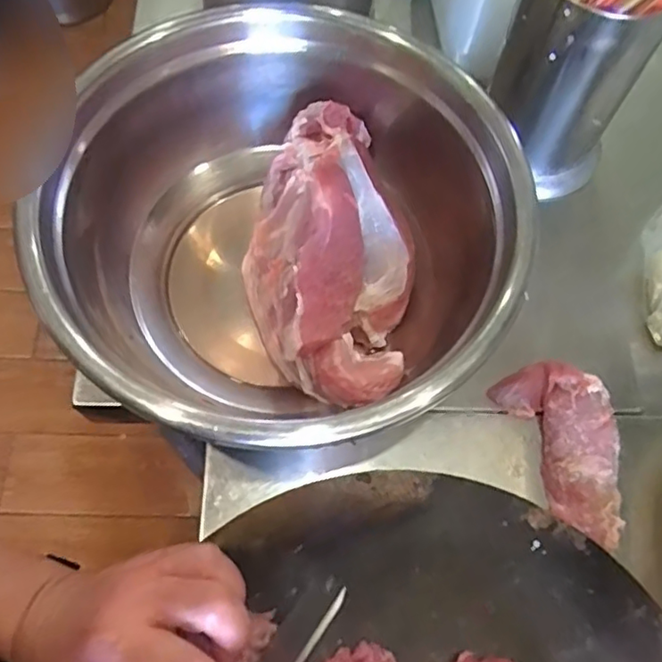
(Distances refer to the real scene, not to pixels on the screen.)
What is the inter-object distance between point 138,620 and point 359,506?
0.133 meters

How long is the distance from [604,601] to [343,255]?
247mm

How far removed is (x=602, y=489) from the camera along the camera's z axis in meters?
0.397

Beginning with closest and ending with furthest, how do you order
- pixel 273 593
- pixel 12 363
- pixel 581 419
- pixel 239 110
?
1. pixel 273 593
2. pixel 581 419
3. pixel 239 110
4. pixel 12 363

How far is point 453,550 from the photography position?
348mm

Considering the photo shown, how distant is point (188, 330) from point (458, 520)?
24.3cm

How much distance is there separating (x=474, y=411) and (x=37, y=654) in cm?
29.2

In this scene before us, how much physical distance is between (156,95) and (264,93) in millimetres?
78

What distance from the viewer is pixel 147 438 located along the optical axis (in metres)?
1.131

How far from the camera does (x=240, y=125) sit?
0.460m

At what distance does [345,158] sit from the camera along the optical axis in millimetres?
397

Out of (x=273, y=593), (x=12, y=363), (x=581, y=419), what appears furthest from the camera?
(x=12, y=363)

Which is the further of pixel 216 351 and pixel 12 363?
pixel 12 363

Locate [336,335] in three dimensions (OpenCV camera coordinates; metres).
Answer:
(0.003, 0.002, 0.363)

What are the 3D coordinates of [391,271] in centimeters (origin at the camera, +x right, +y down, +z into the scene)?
(3.9, -3.8, 39.6)

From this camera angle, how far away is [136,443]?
1.131 metres

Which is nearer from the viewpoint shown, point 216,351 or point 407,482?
point 407,482

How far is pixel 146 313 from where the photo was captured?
16.51 inches

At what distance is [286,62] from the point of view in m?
0.425

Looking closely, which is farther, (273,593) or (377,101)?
(377,101)

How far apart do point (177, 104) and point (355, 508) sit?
296 millimetres

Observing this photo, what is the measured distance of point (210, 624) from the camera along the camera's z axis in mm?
278

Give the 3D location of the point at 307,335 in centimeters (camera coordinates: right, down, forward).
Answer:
(-1.4, 0.3, 35.2)
